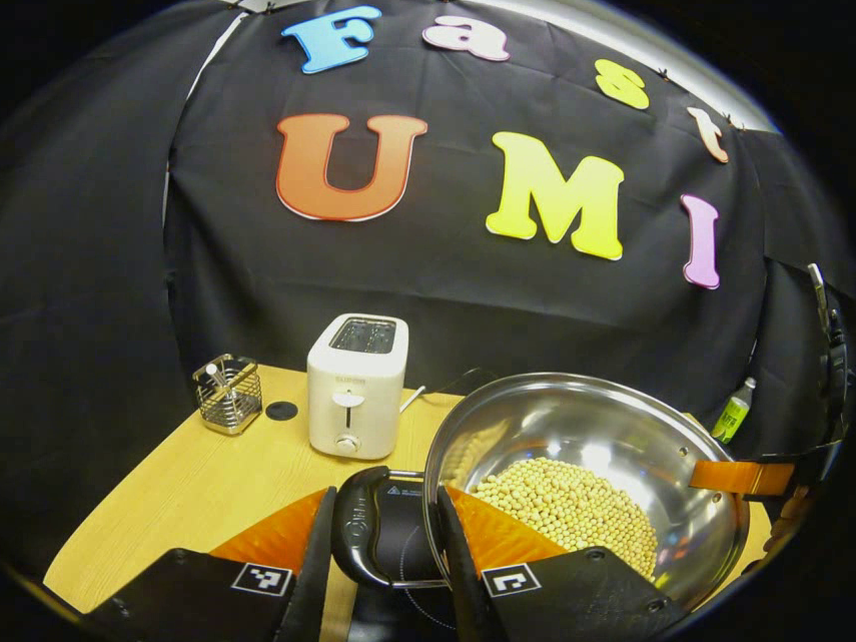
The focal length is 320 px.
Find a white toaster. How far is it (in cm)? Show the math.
Pixel: (356, 360)
Edge pixels: (309, 381), (400, 390)
Span in the image = √((400 − 309)² + (390 − 381)²) = 91 px
Real span ≈ 10.5 cm
Depth = focal length × real span ÷ span in the image = 320 × 10.5 ÷ 91 = 36.9 cm
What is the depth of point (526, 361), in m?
0.665
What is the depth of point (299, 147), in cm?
48.7
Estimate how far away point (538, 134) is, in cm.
47.3
